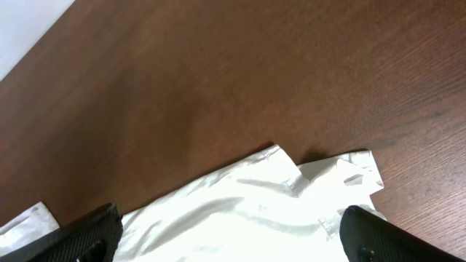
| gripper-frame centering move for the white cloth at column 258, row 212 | right: 3.1 cm, down: 12.8 cm |
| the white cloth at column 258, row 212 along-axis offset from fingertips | 13.7 cm |
